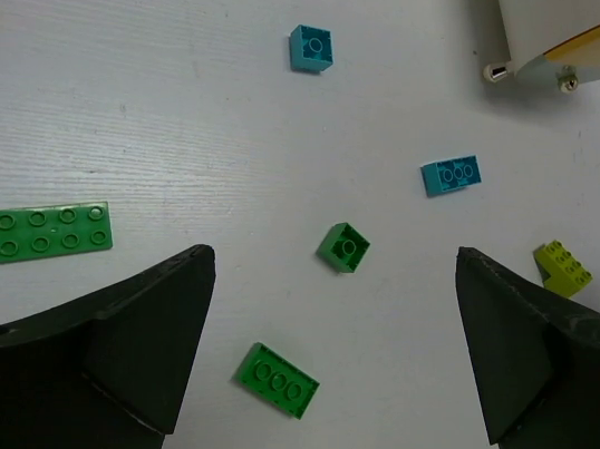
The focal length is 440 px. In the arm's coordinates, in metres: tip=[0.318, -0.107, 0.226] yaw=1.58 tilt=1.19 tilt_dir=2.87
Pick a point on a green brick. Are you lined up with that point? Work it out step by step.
Green brick: at (68, 230)
Spot straight below the gripper: (179, 280)
Gap right in the image: about -0.074 m
Gap up in the image: about 0.029 m
Image right, in the arm's axes = (cos(yaw), sin(yaw)) = (cos(1.58), sin(1.58)) = (-0.009, 1.000)
Image up, in the arm's axes = (-sin(yaw), cos(yaw)) = (-1.000, -0.009)
Move = gap right * image right + gap up * image up = -0.074 * (-0.009, 1.000) + 0.029 * (-1.000, -0.009) = (-0.028, -0.074) m
Target = tip + move = (0.318, -0.107) + (-0.028, -0.074) = (0.290, -0.181) m
Length of the move = sqrt((-0.028)^2 + (-0.074)^2) = 0.079 m
Lined up (within 0.02 m)? 0.079 >= 0.02, so no
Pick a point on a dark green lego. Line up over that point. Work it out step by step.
Dark green lego: at (342, 247)
Spot straight below the gripper: (179, 280)
Gap right in the image: about 0.126 m
Gap up in the image: about 0.031 m
Image right, in the arm's axes = (cos(yaw), sin(yaw)) = (cos(1.58), sin(1.58)) = (-0.009, 1.000)
Image up, in the arm's axes = (-sin(yaw), cos(yaw)) = (-1.000, -0.009)
Move = gap right * image right + gap up * image up = 0.126 * (-0.009, 1.000) + 0.031 * (-1.000, -0.009) = (-0.032, 0.126) m
Target = tip + move = (0.318, -0.107) + (-0.032, 0.126) = (0.286, 0.019) m
Length of the move = sqrt((-0.032)^2 + 0.126^2) = 0.130 m
Already lined up (within 0.02 m)? 0.130 >= 0.02, so no
